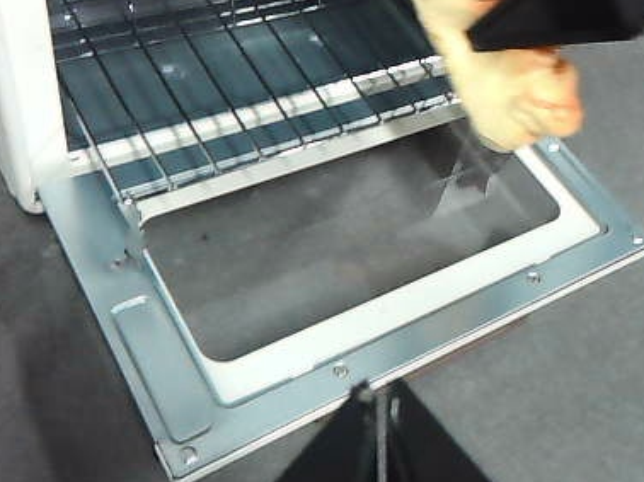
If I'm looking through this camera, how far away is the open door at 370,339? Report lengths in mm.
Maybe 365 millimetres.
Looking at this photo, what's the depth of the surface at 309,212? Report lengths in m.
It's 0.456 metres away.
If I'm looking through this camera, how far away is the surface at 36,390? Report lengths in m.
The camera is 0.370 metres from the surface at 36,390.
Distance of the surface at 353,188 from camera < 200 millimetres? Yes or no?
No
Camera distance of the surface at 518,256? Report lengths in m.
0.410 metres.
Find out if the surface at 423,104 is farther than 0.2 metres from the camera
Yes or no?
Yes
